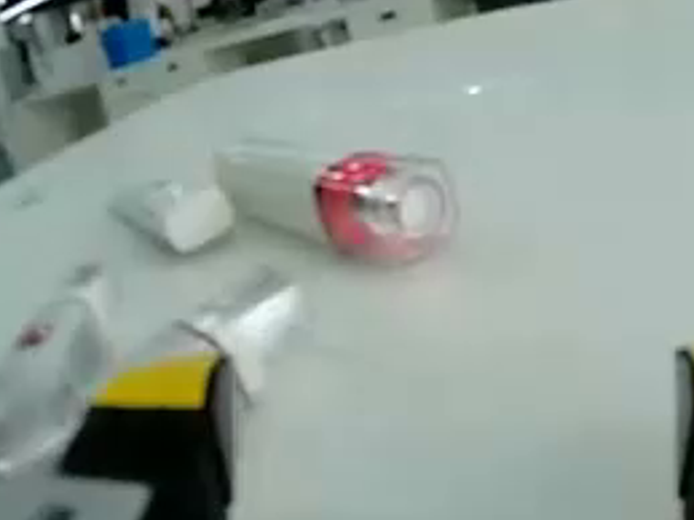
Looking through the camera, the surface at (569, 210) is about 24.8 cm away.
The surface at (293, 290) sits 20.4 cm from the camera.
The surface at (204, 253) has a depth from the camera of 32.4 cm.
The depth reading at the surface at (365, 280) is 24.9 cm.
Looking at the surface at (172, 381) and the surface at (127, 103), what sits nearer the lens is the surface at (172, 381).
